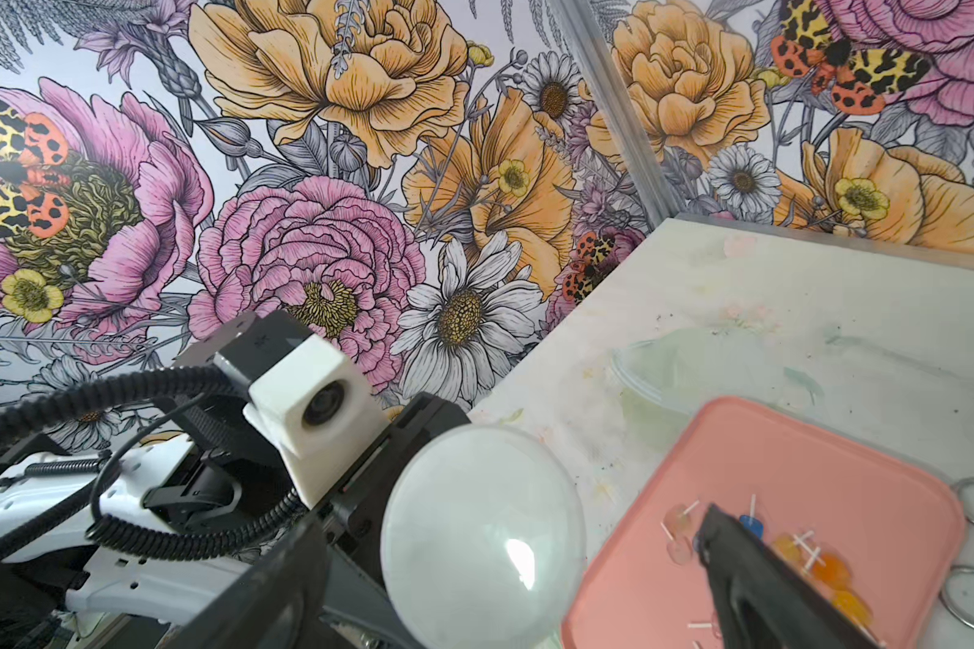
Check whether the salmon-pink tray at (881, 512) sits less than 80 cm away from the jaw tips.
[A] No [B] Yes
[B] Yes
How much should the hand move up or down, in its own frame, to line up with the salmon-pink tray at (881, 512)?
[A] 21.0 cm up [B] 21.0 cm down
[B] 21.0 cm down
